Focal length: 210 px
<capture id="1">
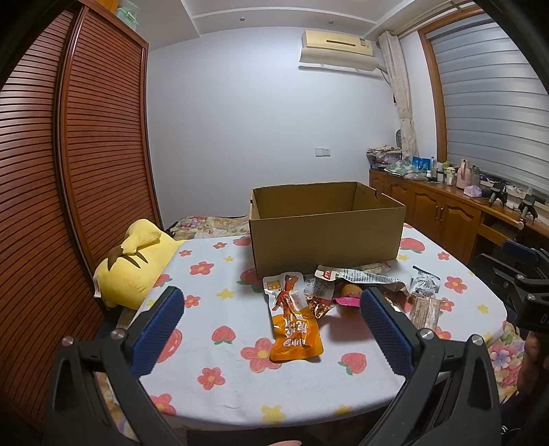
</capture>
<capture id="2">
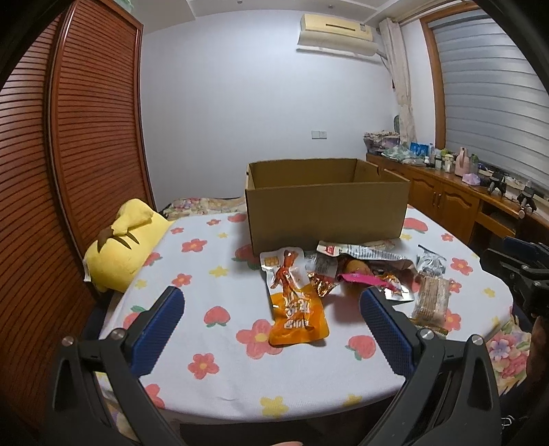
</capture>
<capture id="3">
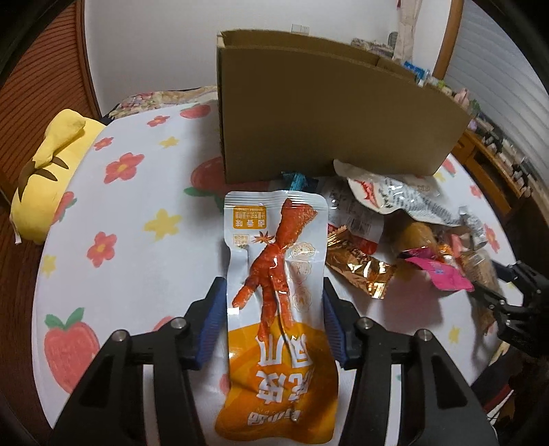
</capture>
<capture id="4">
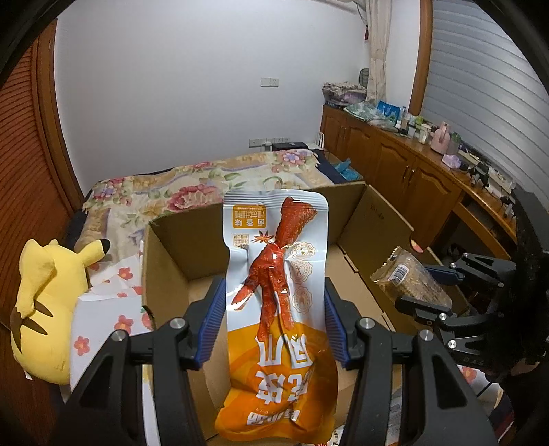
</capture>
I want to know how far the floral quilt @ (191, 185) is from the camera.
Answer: 99.4 cm
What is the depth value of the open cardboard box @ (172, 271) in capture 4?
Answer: 23.6 cm
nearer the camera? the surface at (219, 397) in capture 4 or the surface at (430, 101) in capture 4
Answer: the surface at (219, 397) in capture 4
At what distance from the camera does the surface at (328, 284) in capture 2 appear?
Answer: 27.2 cm
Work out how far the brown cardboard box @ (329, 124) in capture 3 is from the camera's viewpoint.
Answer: 15.0 cm
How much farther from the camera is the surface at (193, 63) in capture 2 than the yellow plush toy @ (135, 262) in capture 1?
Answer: 100.6 cm
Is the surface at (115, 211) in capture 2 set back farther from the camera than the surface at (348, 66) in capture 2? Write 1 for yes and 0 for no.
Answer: 0
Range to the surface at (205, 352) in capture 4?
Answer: 7.0 cm
